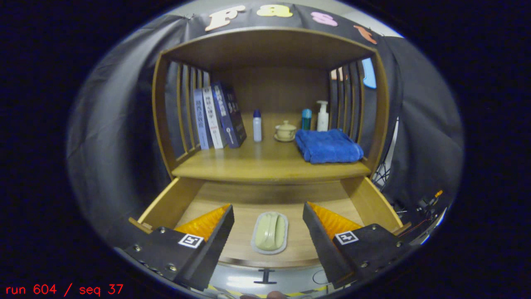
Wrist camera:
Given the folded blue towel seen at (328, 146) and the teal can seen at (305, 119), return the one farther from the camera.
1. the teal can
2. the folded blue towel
1
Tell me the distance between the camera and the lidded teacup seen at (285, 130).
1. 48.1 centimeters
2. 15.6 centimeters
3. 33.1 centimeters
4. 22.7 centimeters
1
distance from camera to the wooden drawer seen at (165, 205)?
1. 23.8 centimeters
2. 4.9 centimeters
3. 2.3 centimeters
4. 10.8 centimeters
1
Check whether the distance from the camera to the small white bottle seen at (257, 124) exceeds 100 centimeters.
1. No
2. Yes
1
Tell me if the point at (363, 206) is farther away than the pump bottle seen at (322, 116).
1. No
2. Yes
1
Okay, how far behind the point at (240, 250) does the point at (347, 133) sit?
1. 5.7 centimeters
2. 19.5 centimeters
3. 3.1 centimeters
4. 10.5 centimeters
2
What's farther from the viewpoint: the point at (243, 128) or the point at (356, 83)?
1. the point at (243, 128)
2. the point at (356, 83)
1
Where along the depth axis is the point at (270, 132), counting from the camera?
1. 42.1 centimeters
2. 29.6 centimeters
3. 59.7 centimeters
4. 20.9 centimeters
3
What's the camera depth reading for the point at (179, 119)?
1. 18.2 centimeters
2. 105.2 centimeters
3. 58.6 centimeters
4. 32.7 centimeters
4
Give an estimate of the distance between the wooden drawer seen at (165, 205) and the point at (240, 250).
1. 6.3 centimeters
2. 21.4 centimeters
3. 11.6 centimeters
2
